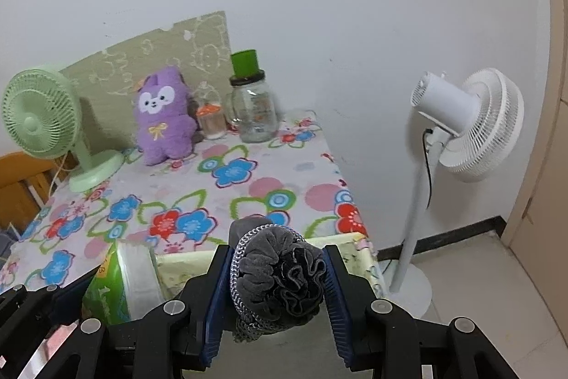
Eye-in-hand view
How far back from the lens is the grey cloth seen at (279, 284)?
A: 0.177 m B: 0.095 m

B

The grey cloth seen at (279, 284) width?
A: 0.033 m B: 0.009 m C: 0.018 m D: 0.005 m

A

